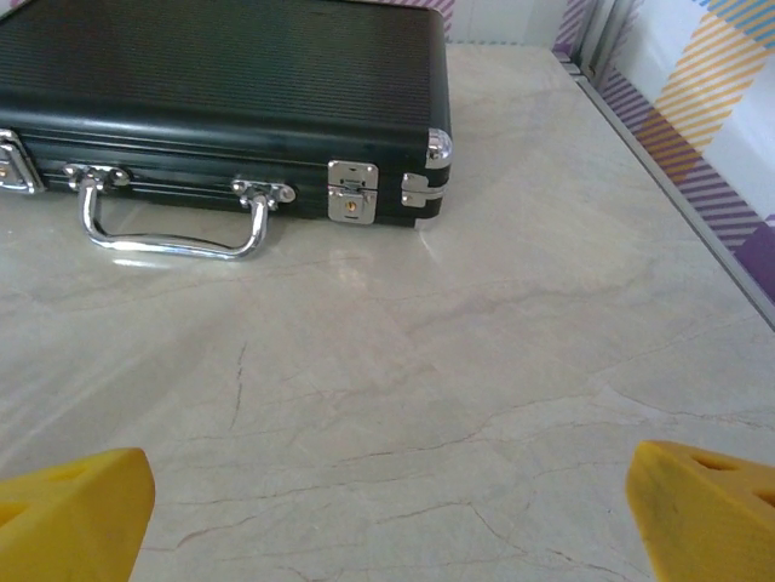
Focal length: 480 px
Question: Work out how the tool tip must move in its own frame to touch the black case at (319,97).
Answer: 3.8 cm left, 5.3 cm up, 22.2 cm forward

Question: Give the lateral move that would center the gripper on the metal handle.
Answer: 7.0 cm left

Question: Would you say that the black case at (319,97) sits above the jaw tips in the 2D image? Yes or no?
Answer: yes

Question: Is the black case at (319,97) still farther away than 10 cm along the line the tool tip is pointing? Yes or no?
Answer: yes

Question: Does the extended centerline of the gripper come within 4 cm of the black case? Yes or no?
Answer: no

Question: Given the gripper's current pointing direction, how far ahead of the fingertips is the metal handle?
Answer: about 19.0 cm

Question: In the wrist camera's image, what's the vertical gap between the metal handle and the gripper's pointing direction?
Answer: 0.4 cm up

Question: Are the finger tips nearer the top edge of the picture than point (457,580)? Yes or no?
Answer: yes

